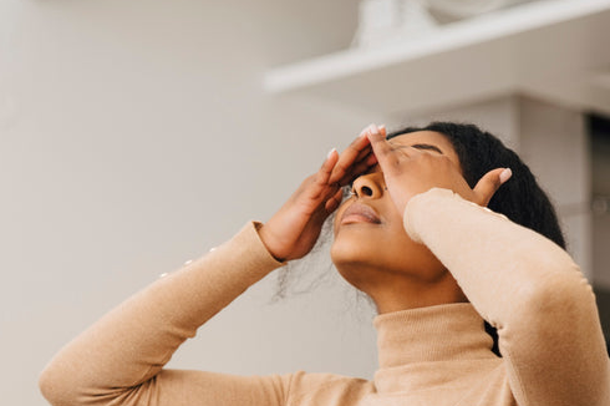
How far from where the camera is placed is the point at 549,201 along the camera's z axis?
1871mm

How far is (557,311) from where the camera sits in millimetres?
1248

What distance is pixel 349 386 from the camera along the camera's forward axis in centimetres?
165

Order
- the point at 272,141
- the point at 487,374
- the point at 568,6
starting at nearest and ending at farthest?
the point at 487,374
the point at 568,6
the point at 272,141

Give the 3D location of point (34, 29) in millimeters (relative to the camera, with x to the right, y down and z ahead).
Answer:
(-731, -468, 4153)

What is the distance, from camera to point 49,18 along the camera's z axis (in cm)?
420

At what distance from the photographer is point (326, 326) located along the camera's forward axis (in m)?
2.52

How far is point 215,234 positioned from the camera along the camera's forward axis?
448 cm

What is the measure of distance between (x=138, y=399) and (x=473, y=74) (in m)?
2.80

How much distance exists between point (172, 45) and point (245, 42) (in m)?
0.29

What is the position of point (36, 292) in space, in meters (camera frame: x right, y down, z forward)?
(-0.71, 0.24, 4.02)

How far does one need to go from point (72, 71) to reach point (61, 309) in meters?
0.66

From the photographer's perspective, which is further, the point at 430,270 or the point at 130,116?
the point at 130,116

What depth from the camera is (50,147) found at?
162 inches

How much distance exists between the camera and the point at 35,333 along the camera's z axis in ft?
13.1

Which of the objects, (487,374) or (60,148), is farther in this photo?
(60,148)

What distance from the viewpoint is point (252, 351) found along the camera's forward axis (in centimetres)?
363

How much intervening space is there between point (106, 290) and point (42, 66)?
0.63m

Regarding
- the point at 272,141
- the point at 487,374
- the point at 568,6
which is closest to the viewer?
the point at 487,374

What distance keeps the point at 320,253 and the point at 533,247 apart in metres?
1.08

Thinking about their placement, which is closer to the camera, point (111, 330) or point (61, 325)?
point (111, 330)

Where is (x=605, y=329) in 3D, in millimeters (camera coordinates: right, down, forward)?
(1015, 426, 5057)

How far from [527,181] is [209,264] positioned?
404 millimetres
